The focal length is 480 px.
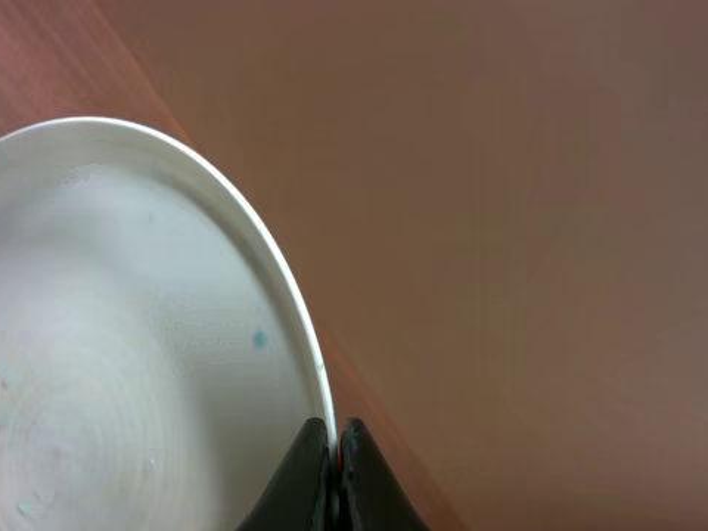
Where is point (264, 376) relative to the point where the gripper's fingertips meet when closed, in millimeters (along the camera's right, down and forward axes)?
(-15, -10, 9)

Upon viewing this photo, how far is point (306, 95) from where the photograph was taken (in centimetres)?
52.4

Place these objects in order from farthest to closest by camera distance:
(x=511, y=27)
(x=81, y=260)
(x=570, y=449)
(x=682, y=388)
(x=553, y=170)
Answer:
(x=570, y=449) → (x=682, y=388) → (x=553, y=170) → (x=511, y=27) → (x=81, y=260)

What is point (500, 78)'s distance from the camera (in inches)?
18.44

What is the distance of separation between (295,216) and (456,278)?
8.37 inches

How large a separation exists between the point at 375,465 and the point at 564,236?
51.4 cm

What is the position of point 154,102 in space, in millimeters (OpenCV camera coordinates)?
(-241, -197, 563)

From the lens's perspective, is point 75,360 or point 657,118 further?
point 657,118

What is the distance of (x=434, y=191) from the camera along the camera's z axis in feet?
1.777

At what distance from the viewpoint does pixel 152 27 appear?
1.732 ft

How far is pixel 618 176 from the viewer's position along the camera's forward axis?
0.483 m

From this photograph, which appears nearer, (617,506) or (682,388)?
(682,388)

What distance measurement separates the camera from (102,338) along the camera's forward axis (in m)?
0.116

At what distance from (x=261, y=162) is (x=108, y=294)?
0.486 metres

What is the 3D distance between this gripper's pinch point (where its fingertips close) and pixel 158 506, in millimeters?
55

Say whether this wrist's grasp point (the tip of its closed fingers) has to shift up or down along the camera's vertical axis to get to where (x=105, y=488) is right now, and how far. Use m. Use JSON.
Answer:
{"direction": "down", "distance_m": 0.022}

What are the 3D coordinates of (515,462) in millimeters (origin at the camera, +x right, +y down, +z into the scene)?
(237, 290, 713)

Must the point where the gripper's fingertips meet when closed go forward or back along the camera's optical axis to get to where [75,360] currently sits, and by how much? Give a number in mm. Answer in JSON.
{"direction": "forward", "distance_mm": 25}

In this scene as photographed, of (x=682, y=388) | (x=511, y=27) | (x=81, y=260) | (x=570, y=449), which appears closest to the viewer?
(x=81, y=260)

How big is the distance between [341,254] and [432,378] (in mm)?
222

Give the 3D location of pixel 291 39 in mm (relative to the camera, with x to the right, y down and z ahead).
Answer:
(-66, -239, 499)

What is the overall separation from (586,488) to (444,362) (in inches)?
11.41

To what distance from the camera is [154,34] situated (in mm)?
532

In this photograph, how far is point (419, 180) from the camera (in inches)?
21.24

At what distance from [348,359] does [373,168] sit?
0.289 metres

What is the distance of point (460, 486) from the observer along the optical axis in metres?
0.766

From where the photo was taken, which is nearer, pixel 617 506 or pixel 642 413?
pixel 642 413
